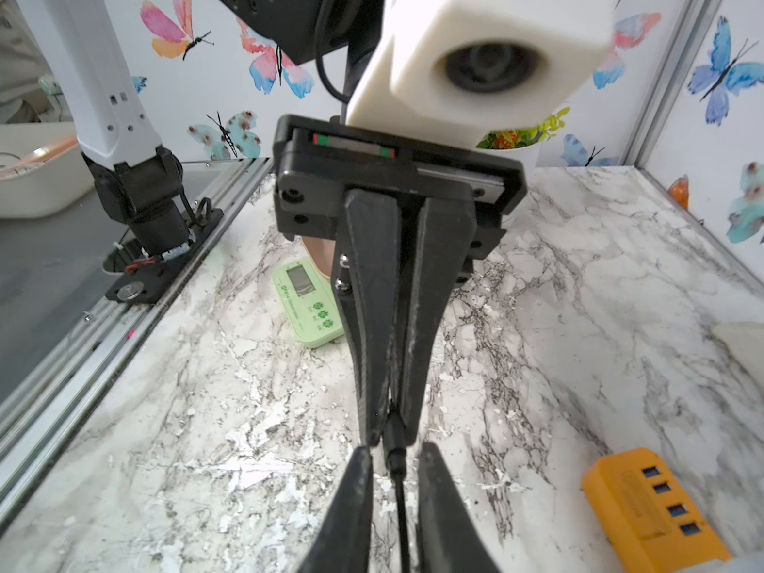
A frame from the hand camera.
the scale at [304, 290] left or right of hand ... Left.
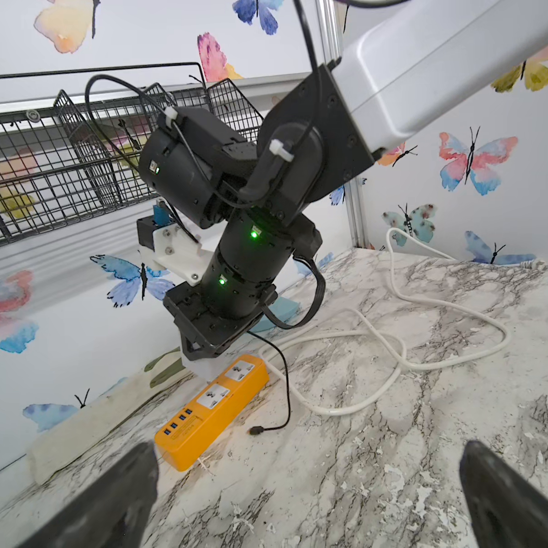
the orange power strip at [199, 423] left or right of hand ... Left.
